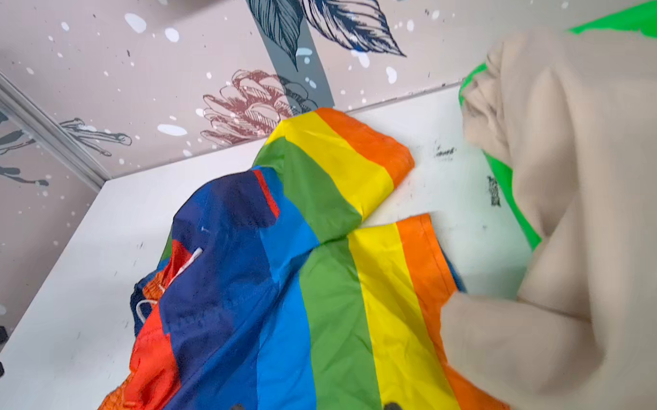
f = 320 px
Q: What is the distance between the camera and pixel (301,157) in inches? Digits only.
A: 18.4
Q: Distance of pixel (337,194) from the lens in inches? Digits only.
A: 16.8
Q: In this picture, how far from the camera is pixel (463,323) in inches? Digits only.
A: 9.3
